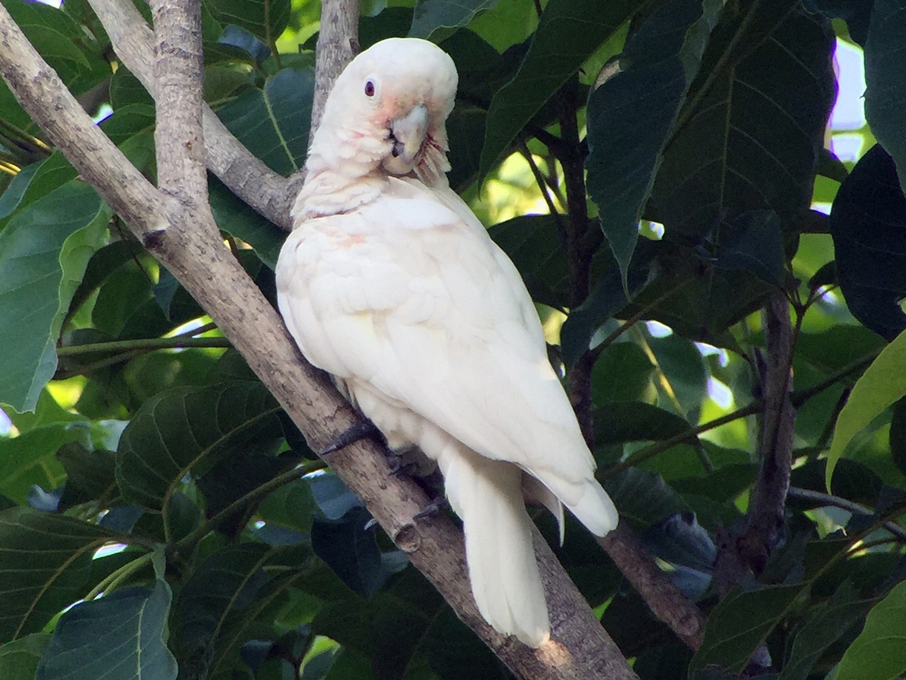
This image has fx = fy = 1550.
The distance between the lens and the thin twig near (679, 440) is 743 millimeters.
The distance between the lens and the green leaf near (190, 435) is 740 millimeters.
The distance between the lens and the leaf stem near (142, 345) is 757 millimeters.
The distance between the lens and the spot at (390, 359) is 669 millimeters.
The distance between the lens and the spot at (353, 529) is 711 millimeters.
The distance between the lens and the spot at (300, 200) is 720 millimeters.
